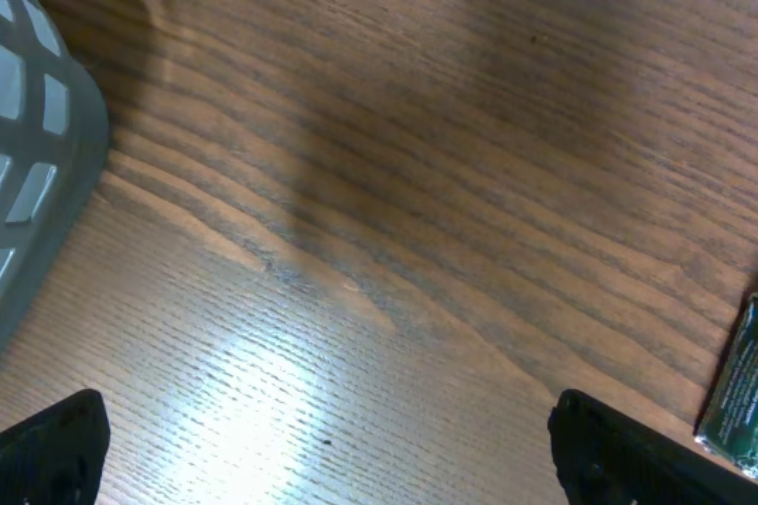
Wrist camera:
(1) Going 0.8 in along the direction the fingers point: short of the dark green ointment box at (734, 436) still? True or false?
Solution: true
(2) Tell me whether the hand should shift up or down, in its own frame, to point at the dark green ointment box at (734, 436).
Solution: down
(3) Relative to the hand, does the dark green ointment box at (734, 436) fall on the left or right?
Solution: right
